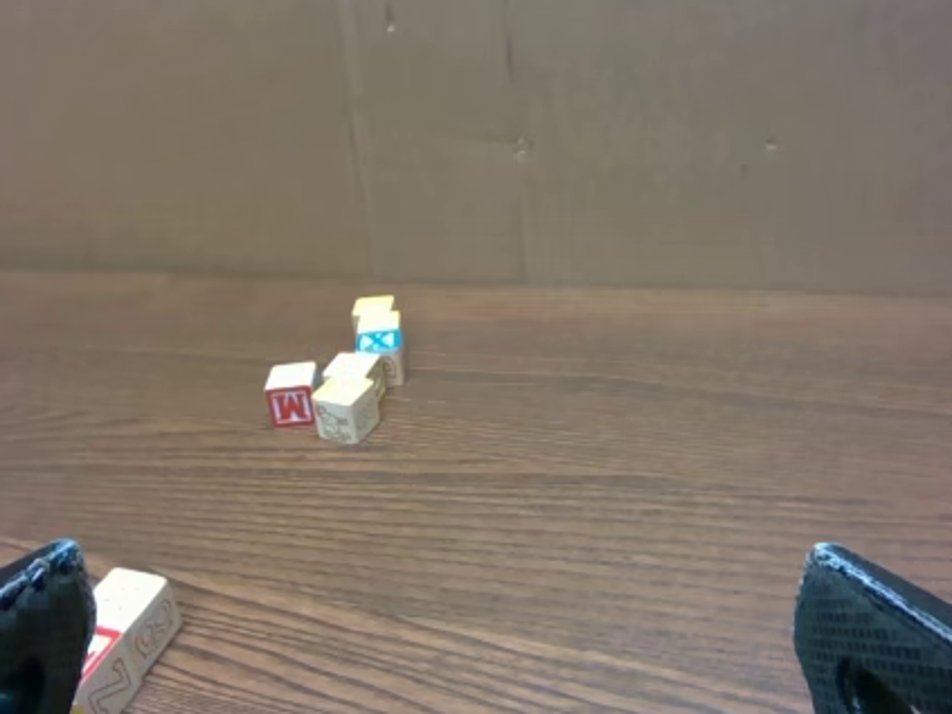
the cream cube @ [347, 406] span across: 0.037 metres
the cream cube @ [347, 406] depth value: 0.441 metres
